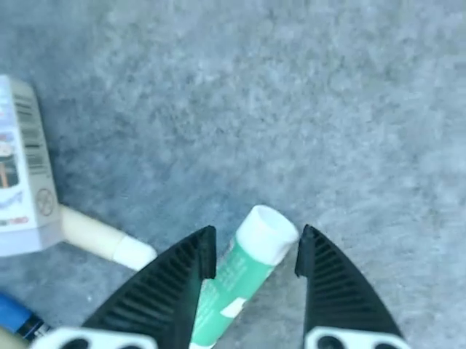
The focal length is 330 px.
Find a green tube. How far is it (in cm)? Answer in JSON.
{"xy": [237, 279], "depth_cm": 11.7}
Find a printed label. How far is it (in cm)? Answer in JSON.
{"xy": [22, 167], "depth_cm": 10.8}
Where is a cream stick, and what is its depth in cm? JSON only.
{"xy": [103, 235], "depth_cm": 12.9}
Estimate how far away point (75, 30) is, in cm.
11.2
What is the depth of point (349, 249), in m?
0.130
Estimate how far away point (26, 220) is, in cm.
11.0
